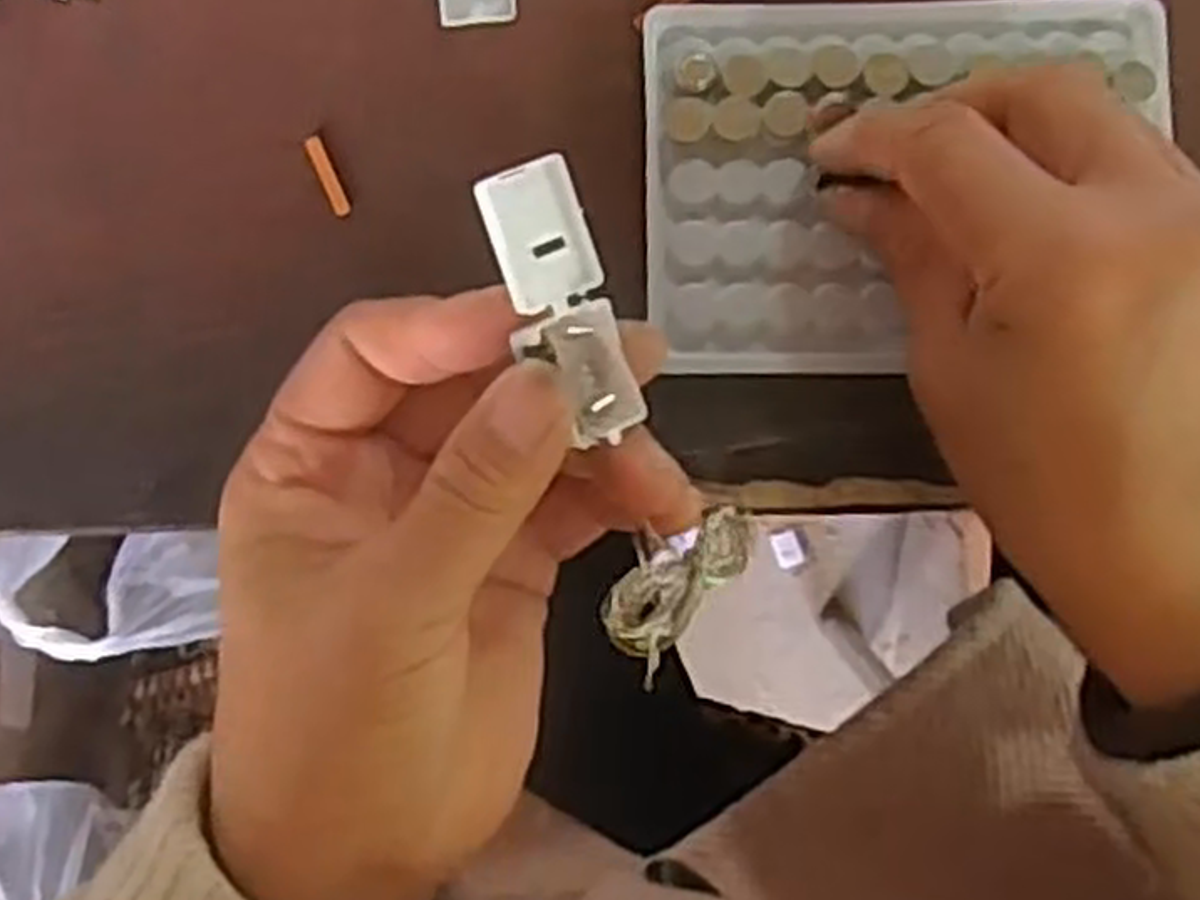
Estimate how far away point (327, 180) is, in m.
0.33
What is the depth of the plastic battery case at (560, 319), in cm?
25.2
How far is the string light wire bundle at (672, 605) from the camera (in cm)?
25.6
